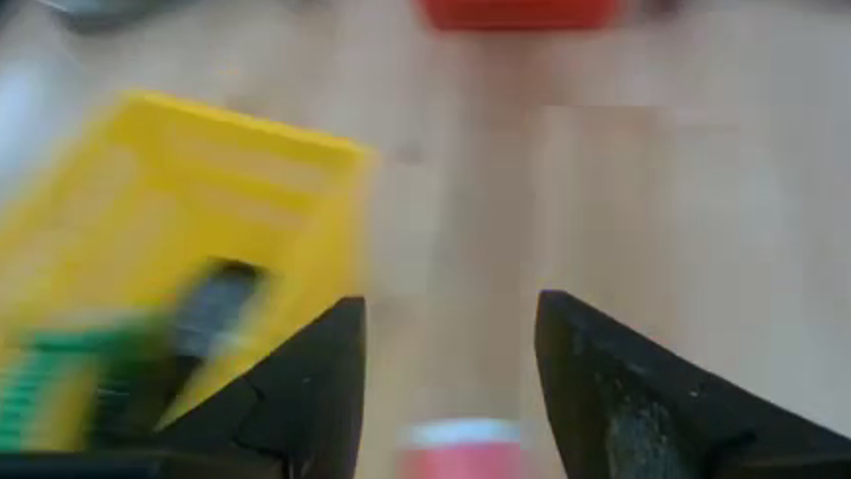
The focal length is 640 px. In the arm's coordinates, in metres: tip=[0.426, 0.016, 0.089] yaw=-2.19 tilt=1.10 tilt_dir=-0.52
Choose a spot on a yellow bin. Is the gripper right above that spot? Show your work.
Yellow bin: pixel (192, 184)
Spot straight below the gripper: (492, 467)
Error right in the image ≈ -0.105 m
Error up in the image ≈ 0.116 m
Image right, in the arm's axes = (cos(yaw), sin(yaw)) = (cos(-2.19), sin(-2.19)) = (-0.580, -0.814)
Image up, in the arm's axes = (-sin(yaw), cos(yaw)) = (0.814, -0.580)
Move = error right * image right + error up * image up = -0.105 * (-0.580, -0.814) + 0.116 * (0.814, -0.580) = (0.155, 0.018) m
Target = tip + move = (0.426, 0.016) + (0.155, 0.018) = (0.581, 0.034) m
Distance to move = sqrt(0.155^2 + 0.018^2) = 0.156 m
Lined up (within 0.02 m)? 0.156 >= 0.02, so no
